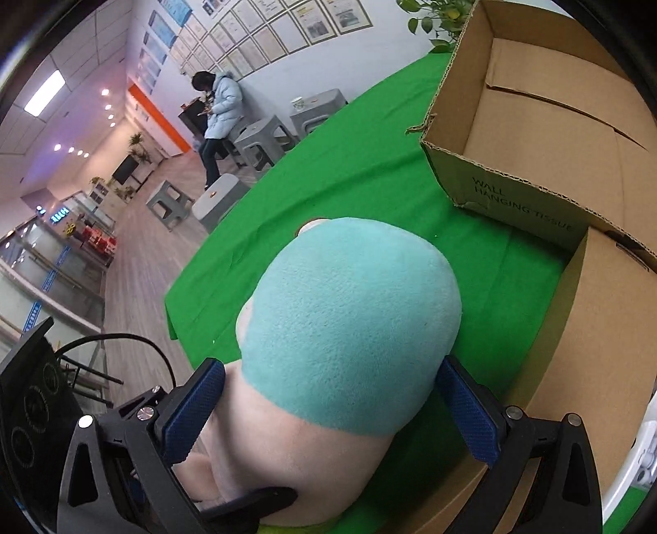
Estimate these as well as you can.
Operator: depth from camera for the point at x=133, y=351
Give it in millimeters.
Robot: 1661 millimeters
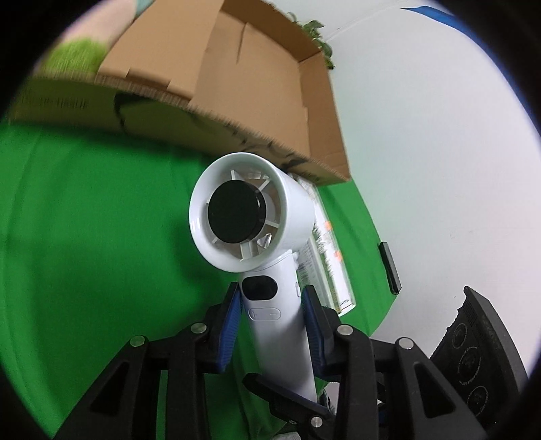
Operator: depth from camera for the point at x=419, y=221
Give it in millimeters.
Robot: 543 millimeters
